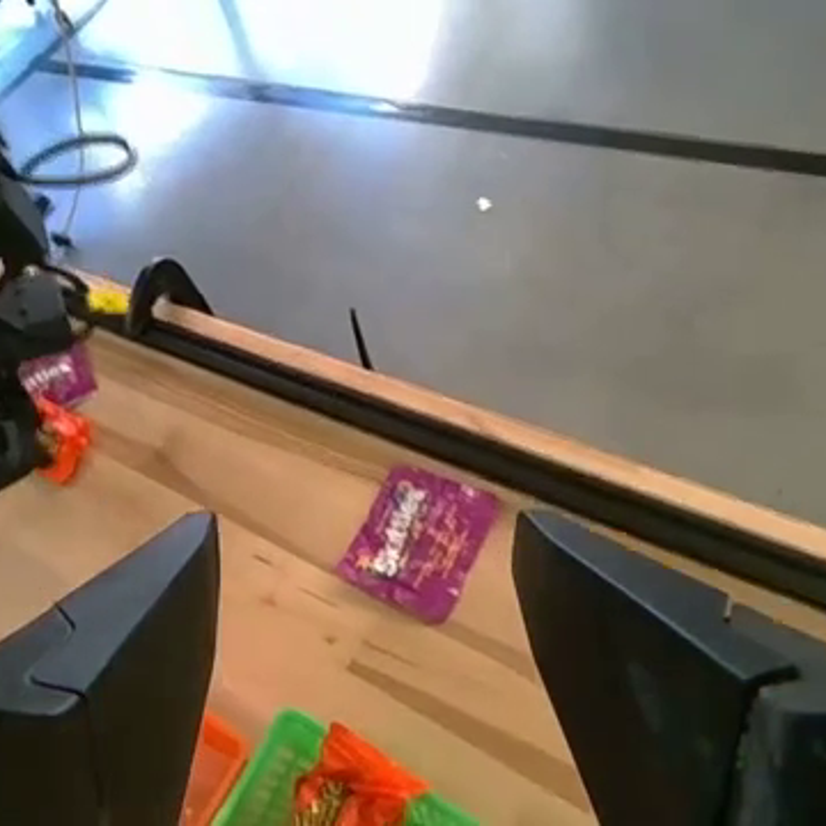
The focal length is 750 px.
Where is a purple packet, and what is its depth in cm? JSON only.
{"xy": [411, 554], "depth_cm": 44.3}
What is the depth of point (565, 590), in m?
0.090
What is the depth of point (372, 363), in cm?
167.0
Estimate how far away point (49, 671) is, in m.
0.062
